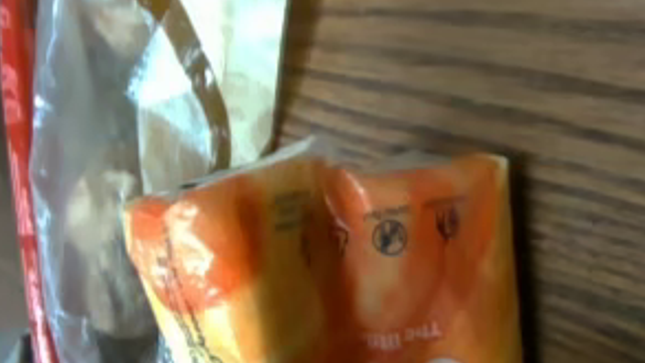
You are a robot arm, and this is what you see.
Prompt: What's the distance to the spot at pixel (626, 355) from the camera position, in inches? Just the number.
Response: 4

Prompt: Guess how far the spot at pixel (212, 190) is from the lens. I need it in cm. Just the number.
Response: 8

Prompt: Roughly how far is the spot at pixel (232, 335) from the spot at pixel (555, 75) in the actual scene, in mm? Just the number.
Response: 54

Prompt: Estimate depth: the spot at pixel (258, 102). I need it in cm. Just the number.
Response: 14

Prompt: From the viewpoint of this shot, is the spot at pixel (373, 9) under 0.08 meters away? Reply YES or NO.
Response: NO.

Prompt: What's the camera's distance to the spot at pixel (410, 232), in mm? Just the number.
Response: 84

